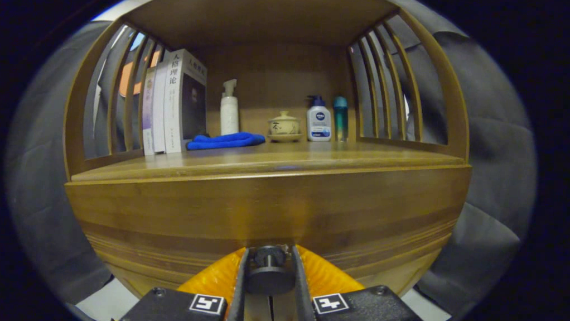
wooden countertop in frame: Y
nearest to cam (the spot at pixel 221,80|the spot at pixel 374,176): the spot at pixel 374,176
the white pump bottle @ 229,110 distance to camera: 16.1 inches
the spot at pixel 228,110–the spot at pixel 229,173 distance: 13.4 inches
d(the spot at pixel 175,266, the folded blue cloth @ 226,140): 10.4 inches
